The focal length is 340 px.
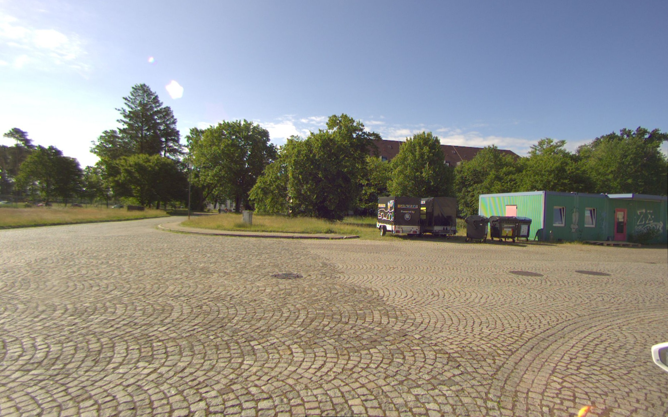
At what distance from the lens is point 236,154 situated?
60700 mm

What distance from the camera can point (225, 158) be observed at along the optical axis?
5916 centimetres

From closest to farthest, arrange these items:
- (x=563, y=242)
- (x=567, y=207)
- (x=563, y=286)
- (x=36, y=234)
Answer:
(x=563, y=286) < (x=36, y=234) < (x=563, y=242) < (x=567, y=207)

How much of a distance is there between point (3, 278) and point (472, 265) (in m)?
10.8

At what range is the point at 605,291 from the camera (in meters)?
7.25

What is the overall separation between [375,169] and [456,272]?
54.7 meters

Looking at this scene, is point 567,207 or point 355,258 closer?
point 355,258

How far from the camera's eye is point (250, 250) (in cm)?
1137

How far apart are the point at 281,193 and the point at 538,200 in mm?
26194

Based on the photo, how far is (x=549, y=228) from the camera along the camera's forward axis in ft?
69.0

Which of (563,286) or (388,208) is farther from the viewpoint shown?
(388,208)

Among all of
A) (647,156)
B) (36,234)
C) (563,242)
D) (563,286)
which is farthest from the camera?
(647,156)

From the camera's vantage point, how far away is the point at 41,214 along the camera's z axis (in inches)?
1012

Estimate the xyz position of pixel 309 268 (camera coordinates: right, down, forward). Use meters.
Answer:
(-0.67, 1.37, 8.46)

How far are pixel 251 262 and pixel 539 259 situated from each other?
10.1 meters

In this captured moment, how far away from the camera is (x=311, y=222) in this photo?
71.0ft

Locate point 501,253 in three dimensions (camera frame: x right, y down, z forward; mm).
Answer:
(6485, 1615, 13460)

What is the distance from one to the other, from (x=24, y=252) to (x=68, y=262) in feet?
7.31

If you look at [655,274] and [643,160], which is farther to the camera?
[643,160]

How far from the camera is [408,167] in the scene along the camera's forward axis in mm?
45626

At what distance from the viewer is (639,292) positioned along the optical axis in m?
7.23

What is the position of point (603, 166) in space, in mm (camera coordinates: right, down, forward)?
(39316, -6255, 50401)

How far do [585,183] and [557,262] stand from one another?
39738mm
